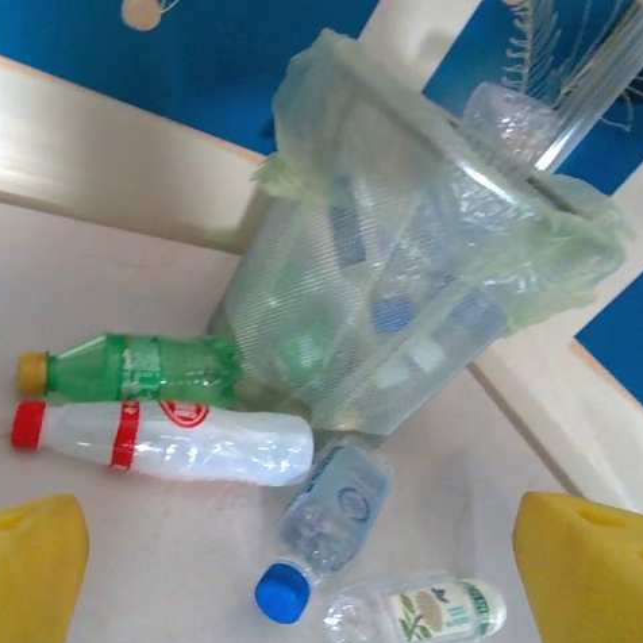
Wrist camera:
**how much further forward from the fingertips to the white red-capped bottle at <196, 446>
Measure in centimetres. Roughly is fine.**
The white red-capped bottle at <196, 446> lies ahead of the gripper tips, along the gripper axis, by 22 cm.

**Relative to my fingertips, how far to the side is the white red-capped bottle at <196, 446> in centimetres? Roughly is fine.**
The left-right offset of the white red-capped bottle at <196, 446> with respect to the end effector is 7 cm to the left.

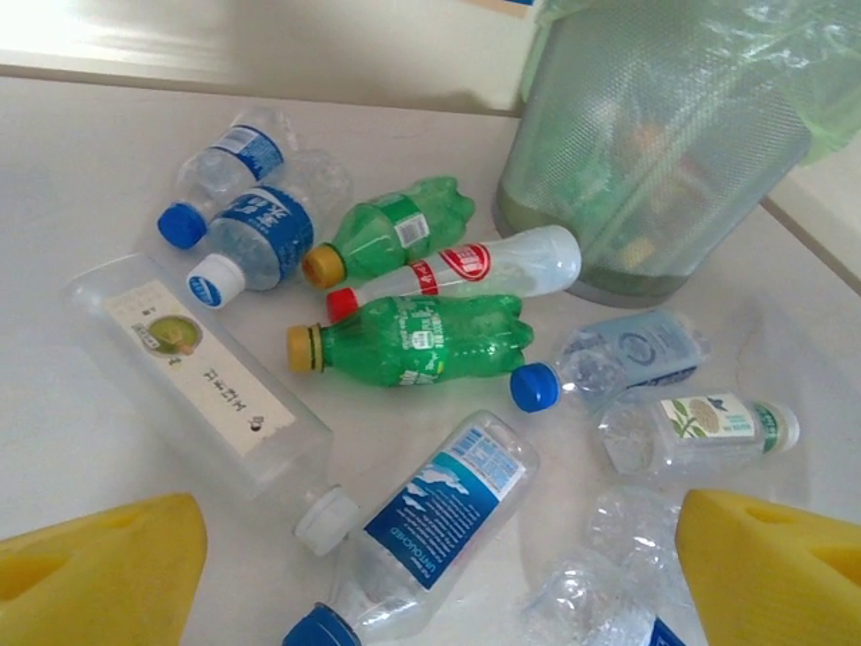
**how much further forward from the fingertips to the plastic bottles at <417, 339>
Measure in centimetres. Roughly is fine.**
The plastic bottles at <417, 339> lie ahead of the gripper tips, along the gripper axis, by 22 cm.

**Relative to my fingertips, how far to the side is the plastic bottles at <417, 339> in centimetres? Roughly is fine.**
The left-right offset of the plastic bottles at <417, 339> with respect to the end effector is 1 cm to the left.

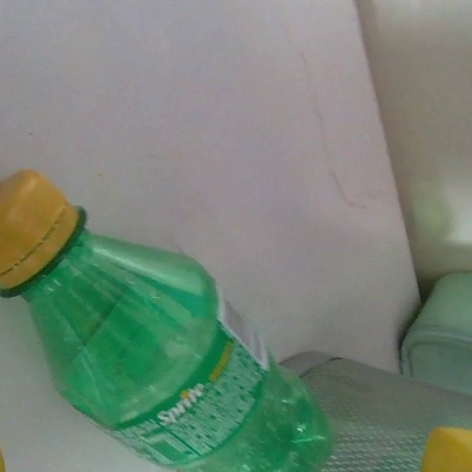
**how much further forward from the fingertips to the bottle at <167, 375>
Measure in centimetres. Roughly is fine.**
The bottle at <167, 375> lies ahead of the gripper tips, along the gripper axis, by 3 cm.

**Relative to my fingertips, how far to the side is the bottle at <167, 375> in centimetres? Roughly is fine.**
The left-right offset of the bottle at <167, 375> with respect to the end effector is 1 cm to the left.

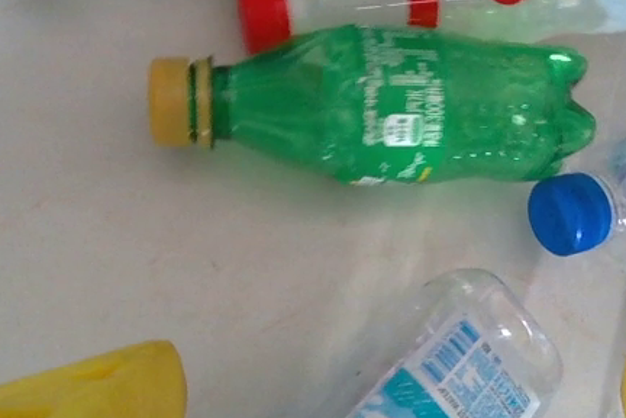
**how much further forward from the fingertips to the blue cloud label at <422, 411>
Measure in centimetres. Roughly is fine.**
The blue cloud label at <422, 411> lies ahead of the gripper tips, along the gripper axis, by 5 cm.

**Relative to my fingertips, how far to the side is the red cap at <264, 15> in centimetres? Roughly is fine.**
The left-right offset of the red cap at <264, 15> with respect to the end effector is 5 cm to the left.

